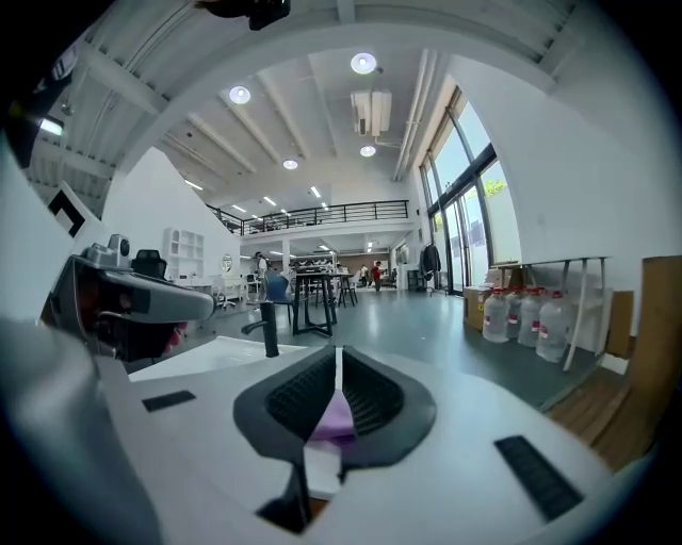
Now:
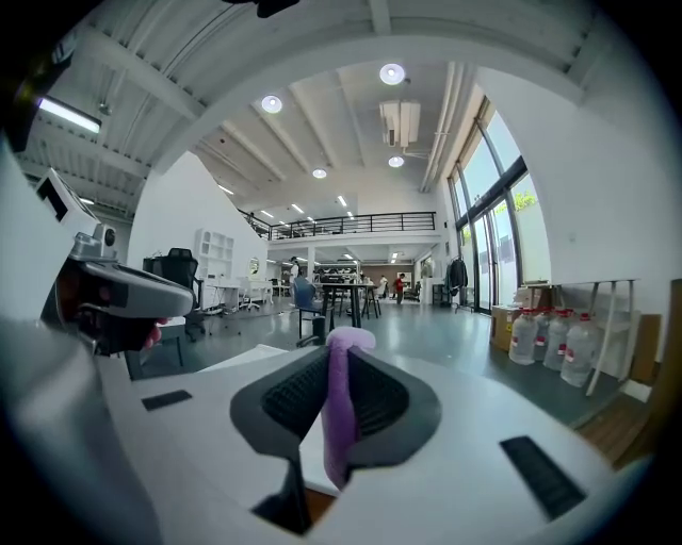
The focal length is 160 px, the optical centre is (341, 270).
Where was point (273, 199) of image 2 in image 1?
[244, 193]
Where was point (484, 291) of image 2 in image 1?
[457, 274]
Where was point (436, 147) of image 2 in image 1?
[407, 136]
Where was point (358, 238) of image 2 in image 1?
[333, 229]
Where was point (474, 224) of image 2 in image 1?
[446, 210]
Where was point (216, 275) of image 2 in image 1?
[188, 275]
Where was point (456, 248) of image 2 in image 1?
[429, 234]
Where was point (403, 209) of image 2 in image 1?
[376, 198]
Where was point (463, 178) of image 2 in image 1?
[434, 166]
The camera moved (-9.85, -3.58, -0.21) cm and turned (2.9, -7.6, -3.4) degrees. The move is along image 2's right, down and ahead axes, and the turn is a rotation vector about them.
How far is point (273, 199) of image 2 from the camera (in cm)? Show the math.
Same point in image 1: (244, 193)
Lens distortion: too large to triangulate
Depth ≈ 775.4 cm
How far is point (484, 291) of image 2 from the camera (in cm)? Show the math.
Same point in image 1: (457, 274)
Lens distortion: too large to triangulate
Depth ≈ 309.0 cm
